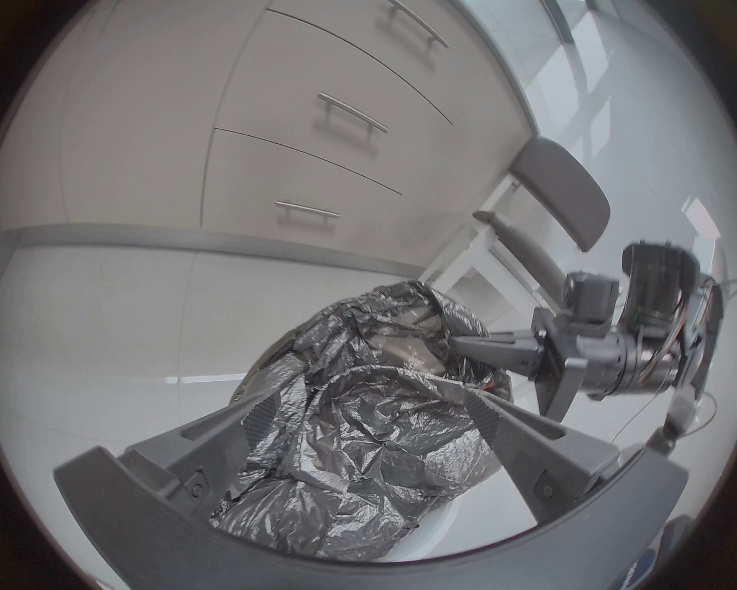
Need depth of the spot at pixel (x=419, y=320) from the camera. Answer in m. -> 0.177 meters or so.
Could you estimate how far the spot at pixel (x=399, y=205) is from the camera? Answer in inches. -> 20.7 inches or so.
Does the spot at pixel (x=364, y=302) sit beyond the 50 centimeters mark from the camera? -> no
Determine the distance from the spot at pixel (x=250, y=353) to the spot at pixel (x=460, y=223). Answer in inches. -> 30.6 inches or so.
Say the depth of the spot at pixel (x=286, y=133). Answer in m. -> About 0.286 meters.
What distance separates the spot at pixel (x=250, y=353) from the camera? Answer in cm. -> 36.6 centimeters, roughly.
